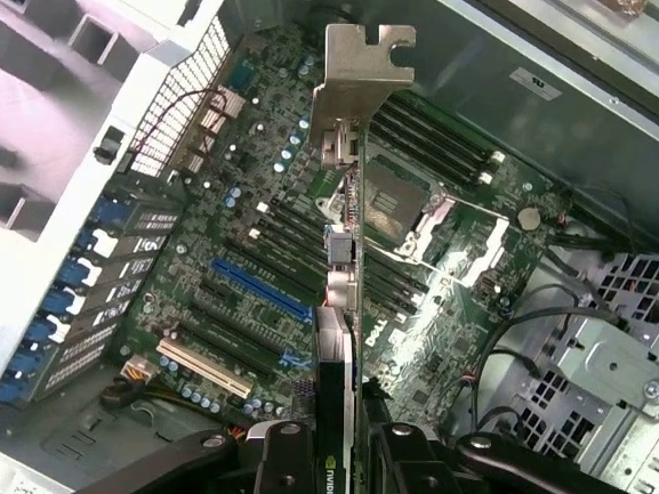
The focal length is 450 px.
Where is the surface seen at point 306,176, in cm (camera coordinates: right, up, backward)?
(-1.9, 5.9, -37.5)

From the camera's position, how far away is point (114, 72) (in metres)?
0.366

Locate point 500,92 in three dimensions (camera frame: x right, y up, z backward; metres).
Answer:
(0.116, 0.105, -0.309)

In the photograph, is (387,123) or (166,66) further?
(387,123)

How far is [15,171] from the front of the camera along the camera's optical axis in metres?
0.381

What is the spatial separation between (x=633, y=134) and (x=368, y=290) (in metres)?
0.214

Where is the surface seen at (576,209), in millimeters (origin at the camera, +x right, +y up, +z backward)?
(219, 33, -404)

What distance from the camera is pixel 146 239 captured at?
0.323 m

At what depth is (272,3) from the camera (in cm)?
29.3

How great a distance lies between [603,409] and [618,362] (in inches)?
1.52

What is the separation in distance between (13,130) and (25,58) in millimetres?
70

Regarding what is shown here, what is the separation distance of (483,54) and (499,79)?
2.8 cm

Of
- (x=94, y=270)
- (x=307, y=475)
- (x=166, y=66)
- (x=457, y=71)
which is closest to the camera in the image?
(x=307, y=475)

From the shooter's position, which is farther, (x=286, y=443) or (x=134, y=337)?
(x=134, y=337)

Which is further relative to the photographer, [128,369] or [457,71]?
[128,369]

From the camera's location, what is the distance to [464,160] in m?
0.386

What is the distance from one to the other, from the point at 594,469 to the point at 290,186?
0.310m

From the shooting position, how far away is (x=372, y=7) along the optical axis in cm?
28.7

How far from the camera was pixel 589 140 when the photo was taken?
29.8 cm

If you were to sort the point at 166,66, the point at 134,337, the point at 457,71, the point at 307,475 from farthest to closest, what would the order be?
the point at 134,337
the point at 457,71
the point at 166,66
the point at 307,475

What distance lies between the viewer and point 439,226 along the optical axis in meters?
0.380

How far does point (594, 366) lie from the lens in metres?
0.314

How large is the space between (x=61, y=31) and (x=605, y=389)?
20.29 inches
